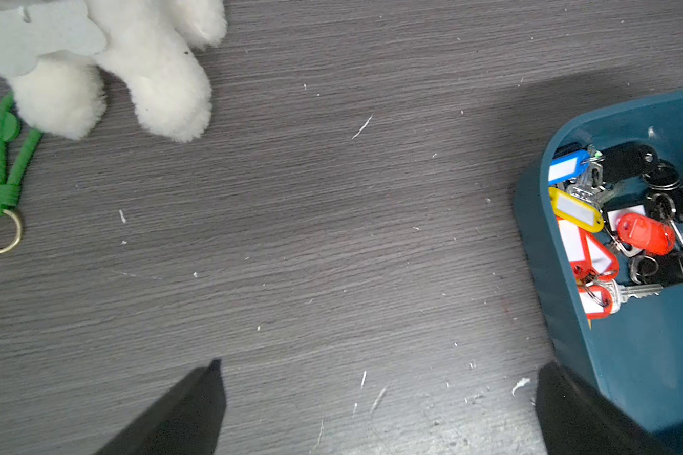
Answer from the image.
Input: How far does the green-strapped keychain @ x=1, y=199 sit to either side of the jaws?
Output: 26.1 centimetres to the left.
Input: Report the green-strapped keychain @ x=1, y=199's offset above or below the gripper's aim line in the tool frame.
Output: For the arm to point straight at the green-strapped keychain @ x=1, y=199, its up/down shift in the tool frame is 2.3 centimetres down.
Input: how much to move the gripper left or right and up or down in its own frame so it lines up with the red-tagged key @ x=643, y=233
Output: Aligning the claw with the red-tagged key @ x=643, y=233 in gripper coordinates takes 20.5 centimetres to the right and 5.4 centimetres down.
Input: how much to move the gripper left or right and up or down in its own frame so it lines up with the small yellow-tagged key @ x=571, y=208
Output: You'd move 14.9 centimetres to the right and 3.6 centimetres down.
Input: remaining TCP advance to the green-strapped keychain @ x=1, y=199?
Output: Approximately 15.1 centimetres.
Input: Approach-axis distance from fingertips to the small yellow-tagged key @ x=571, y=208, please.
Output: About 16.3 centimetres, forward only.
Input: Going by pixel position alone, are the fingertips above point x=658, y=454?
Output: Yes.
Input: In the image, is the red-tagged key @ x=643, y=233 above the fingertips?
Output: Yes.
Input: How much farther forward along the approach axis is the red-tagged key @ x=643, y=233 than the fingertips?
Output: That'd be 15.7 centimetres.
